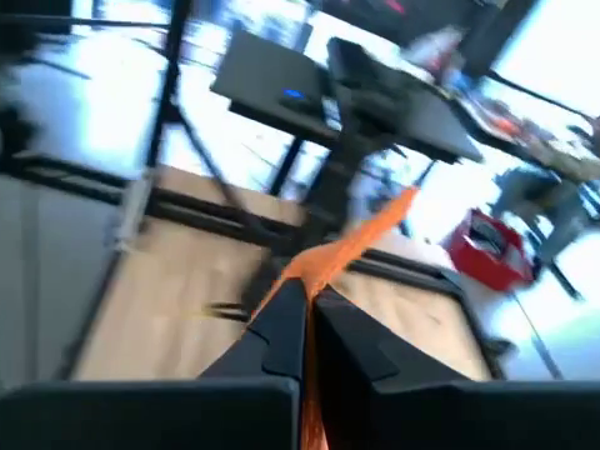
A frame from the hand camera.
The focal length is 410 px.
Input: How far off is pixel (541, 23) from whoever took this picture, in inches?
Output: Approx. 127.6 in.
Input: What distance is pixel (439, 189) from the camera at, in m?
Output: Approx. 3.426 m.
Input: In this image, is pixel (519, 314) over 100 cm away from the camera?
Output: Yes.
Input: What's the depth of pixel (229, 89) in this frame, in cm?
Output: Approx. 100.8 cm.
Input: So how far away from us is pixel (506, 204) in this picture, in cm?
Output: Approx. 317.9 cm.
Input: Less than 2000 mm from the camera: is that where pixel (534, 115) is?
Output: No.
